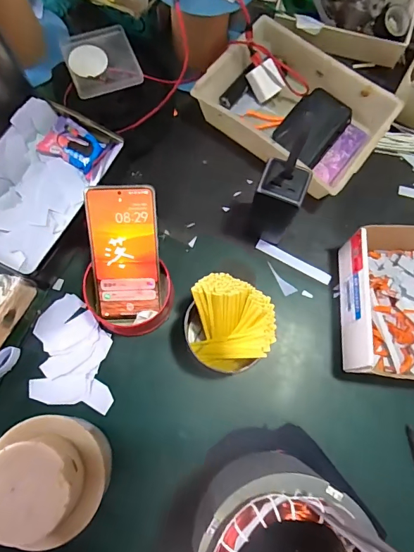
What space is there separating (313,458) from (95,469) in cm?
25.4

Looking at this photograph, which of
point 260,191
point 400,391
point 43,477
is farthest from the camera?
point 400,391

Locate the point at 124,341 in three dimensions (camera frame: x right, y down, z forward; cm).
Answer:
(-10.6, 8.5, 51.3)

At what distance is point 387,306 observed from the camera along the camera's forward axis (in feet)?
1.67

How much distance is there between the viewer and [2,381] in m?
0.49

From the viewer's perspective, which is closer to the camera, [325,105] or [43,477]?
[43,477]

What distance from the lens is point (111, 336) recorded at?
0.51 meters

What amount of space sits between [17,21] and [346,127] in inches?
19.49

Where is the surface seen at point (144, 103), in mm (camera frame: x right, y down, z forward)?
(-91, -252, 577)

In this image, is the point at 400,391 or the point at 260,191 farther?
the point at 400,391

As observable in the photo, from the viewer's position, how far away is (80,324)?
0.51m

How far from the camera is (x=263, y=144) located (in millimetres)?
551

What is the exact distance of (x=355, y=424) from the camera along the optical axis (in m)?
0.50

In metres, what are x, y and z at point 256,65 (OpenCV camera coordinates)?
(0.073, -0.309, 0.583)

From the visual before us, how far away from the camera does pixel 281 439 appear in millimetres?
485

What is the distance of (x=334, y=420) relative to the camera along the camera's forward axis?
19.56 inches

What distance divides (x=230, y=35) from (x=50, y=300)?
0.48 m

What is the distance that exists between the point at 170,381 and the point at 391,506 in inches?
11.95

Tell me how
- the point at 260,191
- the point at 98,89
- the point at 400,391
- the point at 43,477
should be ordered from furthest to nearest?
the point at 98,89, the point at 400,391, the point at 260,191, the point at 43,477

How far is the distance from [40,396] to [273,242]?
364mm

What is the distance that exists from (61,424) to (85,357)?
0.13 meters

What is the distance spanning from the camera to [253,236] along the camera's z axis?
1.835 ft
